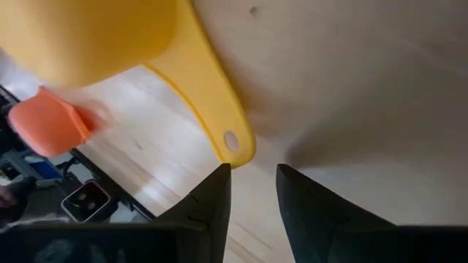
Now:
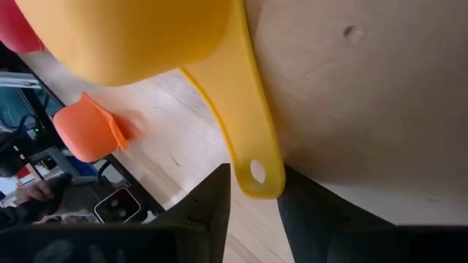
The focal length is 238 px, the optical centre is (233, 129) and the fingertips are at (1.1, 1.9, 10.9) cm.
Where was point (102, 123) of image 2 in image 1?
[62, 114]
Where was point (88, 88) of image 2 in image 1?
[48, 84]
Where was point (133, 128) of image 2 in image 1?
[96, 119]
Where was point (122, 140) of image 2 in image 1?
[85, 131]
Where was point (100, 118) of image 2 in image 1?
[60, 110]
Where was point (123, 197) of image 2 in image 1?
[91, 190]
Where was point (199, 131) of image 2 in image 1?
[162, 117]
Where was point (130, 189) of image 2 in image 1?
[98, 182]
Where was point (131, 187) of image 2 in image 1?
[99, 180]
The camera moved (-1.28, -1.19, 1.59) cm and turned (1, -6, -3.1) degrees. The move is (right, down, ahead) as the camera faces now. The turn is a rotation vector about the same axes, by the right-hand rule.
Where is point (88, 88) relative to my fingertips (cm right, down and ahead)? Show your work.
In image 1: (48, 84)
Lens distortion: small
With the camera's turn undone = (48, 84) rotated by (-1, 6, 3.1) degrees = (88, 83)
Parallax in y = 83 - 88 = -5 px, too small to triangulate
Depth by eye ≈ 24.3 cm
Right of the camera ≈ -15.0 cm
Down from the camera ≈ -4.3 cm
From the fingertips = (right, down, depth) - fingertips = (-15.0, -4.3, 24.3) - (1.1, 1.9, 10.9) = (-16.1, -6.2, 13.4) cm
Between the fingers? no
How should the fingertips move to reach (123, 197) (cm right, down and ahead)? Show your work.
In image 1: (91, 190)
Lens distortion: small
With the camera's turn undone = (91, 190) rotated by (-1, 6, 3.1) degrees = (119, 184)
Parallax in y = 184 - 197 = -13 px
Pixels from centre = 184 - 129 = 55 px
Depth = (focal length × move down - pixels from centre × move ahead) / parallax = (238 × (-1.19) - 55 × 1.59) / (-13) = (-283.22 - 87.45) / (-13) = -370.67 / (-13) = 28.5 cm
Right of the camera = (x - centre x) × depth / focal length = (123 - 233) × 28.5 / 238 = -13.2 cm
Down from the camera = (y - centre y) × depth / focal length = (197 - 129) × 28.5 / 238 = 8.1 cm
From the fingertips = (right, down, depth) - fingertips = (-13.2, 8.1, 28.5) - (1.1, 1.9, 10.9) = (-14.3, 6.2, 17.6) cm
Between the fingers? no
